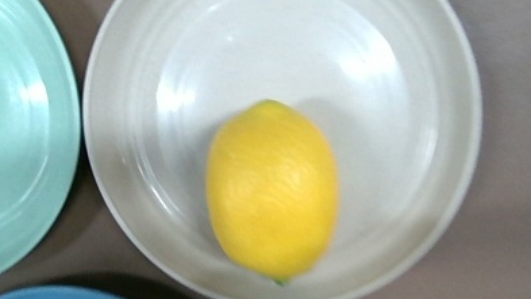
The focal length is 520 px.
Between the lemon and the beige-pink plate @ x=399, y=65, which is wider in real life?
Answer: beige-pink plate
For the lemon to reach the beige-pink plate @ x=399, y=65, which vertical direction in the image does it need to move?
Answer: up
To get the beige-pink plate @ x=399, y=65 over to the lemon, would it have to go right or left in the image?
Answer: left
